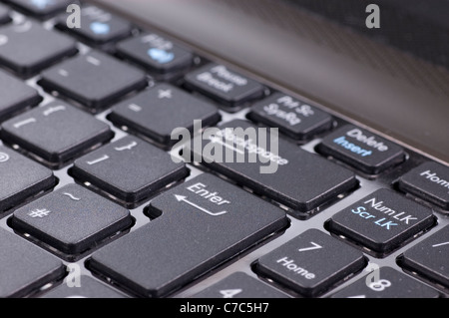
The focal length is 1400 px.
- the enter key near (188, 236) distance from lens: 24.1 cm
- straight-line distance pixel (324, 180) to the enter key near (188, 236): 3.0 cm
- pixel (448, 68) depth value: 27.5 cm
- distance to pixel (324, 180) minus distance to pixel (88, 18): -5.5 cm
